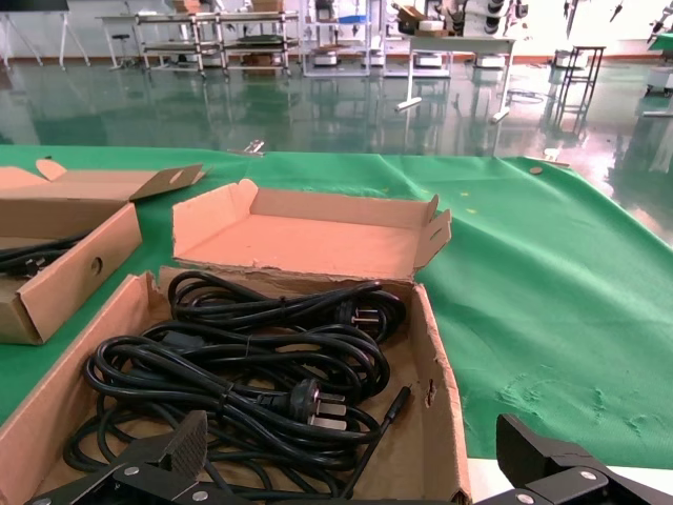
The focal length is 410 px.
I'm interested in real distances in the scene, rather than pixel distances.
### Measure the spot at (270, 423) to the spot at (150, 428), straight line. Tell me briefly.
Somewhere around 9.6 cm.

### Where in the image do you see any box wall, and how far from the camera (in cm)? (Use "can't see it" if it's out of view.)
(448, 420), 22.1 cm

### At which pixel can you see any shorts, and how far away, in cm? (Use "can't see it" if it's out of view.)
can't see it

